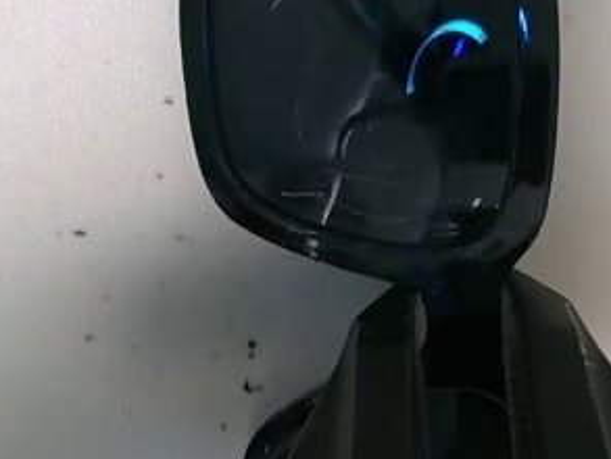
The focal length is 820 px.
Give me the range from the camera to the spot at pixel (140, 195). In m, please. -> 0.145 meters
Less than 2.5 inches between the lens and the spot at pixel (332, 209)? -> no
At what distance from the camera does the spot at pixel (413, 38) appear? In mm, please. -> 124 millimeters
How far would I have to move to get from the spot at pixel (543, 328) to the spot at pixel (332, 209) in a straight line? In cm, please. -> 3.7 centimeters
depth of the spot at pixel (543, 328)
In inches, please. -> 4.2 inches
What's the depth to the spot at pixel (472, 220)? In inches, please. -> 4.9 inches
